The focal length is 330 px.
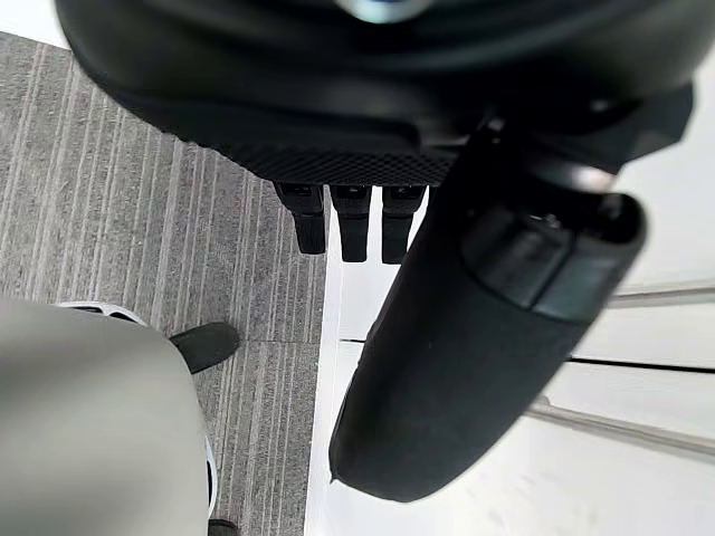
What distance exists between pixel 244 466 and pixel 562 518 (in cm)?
55.4

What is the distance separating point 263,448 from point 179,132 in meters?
0.671

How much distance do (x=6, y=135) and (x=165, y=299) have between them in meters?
0.341

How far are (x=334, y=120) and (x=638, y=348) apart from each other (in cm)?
21.0

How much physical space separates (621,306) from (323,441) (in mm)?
547

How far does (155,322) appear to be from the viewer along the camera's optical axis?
56.6 centimetres

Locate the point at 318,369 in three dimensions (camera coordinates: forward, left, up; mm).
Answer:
(675, 109, -170)

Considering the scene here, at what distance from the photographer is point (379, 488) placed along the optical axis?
0.069m

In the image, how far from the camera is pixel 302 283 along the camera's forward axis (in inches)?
26.96

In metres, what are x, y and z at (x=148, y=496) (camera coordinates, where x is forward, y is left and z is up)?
(0.130, 0.088, -0.083)

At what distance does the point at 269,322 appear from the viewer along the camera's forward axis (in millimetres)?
648

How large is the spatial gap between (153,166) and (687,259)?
71.5 cm

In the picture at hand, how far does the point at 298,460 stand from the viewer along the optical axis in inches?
25.25

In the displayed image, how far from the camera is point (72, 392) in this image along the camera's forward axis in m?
0.132

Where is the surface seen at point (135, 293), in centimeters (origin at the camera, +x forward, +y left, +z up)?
(55.9, 39.7, -1.3)

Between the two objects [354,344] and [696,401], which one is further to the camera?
[354,344]

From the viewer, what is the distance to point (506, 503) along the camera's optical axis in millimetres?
245

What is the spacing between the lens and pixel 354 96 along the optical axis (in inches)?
1.75

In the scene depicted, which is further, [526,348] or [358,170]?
[358,170]

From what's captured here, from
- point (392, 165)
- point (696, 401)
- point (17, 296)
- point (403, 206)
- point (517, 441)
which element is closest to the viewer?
point (392, 165)

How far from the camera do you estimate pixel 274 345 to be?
2.121 feet

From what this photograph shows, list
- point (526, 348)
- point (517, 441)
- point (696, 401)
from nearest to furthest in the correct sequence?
point (526, 348) < point (696, 401) < point (517, 441)

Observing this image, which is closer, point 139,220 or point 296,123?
point 296,123
